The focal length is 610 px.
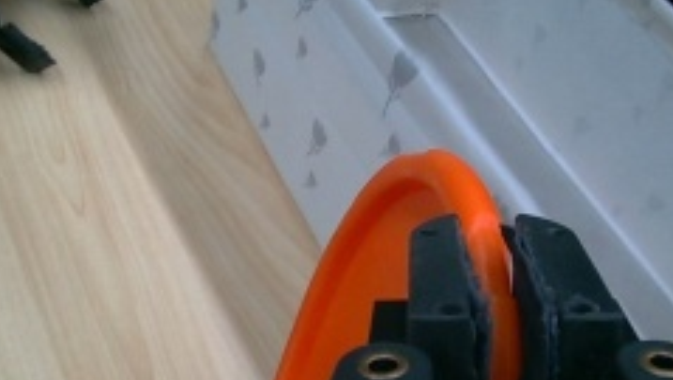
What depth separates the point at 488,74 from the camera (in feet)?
2.104

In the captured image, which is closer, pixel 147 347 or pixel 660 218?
pixel 147 347

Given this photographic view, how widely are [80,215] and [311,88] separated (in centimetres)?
18.1

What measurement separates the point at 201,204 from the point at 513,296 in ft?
1.308

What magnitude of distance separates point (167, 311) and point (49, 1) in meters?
0.316

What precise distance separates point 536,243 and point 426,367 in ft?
0.119

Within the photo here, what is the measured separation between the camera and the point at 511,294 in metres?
0.097

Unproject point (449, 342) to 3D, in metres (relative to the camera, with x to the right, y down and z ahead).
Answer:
(0.014, 0.019, 0.076)

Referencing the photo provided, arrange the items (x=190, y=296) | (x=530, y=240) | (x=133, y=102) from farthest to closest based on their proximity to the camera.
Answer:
(x=133, y=102), (x=190, y=296), (x=530, y=240)

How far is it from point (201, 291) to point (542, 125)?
0.365m

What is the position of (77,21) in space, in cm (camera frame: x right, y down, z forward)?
(-21.5, -14.2, 56.6)

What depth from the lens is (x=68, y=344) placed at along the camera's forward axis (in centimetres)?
39.1

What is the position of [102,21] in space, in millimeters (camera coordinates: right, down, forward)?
(-197, -144, 573)

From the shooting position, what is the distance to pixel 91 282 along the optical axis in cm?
41.8

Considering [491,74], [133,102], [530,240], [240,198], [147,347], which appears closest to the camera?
[530,240]

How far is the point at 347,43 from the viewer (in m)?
0.356

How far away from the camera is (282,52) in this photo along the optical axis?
1.421ft

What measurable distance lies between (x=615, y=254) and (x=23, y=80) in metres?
0.505

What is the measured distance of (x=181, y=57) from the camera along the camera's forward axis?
565mm

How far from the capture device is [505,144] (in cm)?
58.3

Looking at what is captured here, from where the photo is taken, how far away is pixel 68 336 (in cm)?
39.4

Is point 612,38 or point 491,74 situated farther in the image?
point 491,74

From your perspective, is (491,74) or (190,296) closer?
(190,296)
